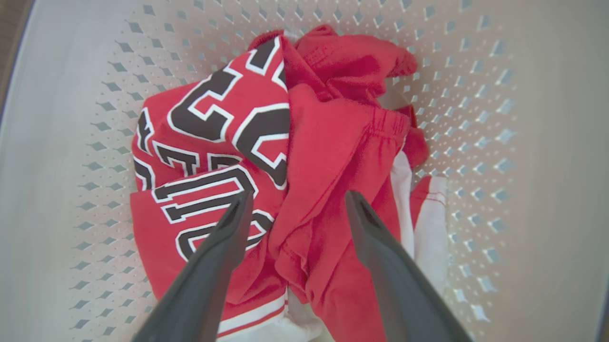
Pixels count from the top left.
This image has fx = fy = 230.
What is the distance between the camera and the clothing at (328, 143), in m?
0.119 metres
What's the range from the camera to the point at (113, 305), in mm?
156 millimetres
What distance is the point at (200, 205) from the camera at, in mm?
140 millimetres
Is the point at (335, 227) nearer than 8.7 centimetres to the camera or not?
nope
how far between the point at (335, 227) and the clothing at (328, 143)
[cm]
4.9 centimetres
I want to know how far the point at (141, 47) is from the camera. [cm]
13.7 centimetres
